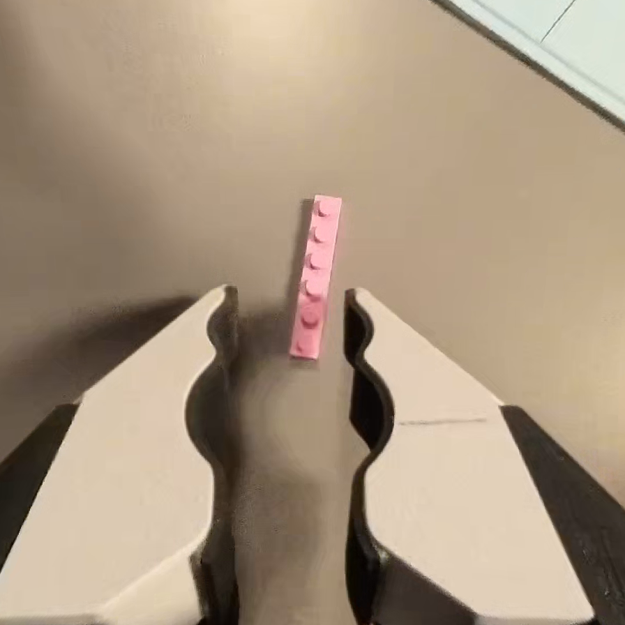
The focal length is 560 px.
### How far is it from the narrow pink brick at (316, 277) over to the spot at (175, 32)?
~91mm

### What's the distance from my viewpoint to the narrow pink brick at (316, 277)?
~163mm

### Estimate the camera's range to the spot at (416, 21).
~186mm

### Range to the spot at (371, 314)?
~121mm

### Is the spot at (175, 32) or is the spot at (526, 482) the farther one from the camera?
The spot at (175, 32)

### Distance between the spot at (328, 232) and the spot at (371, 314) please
~51mm

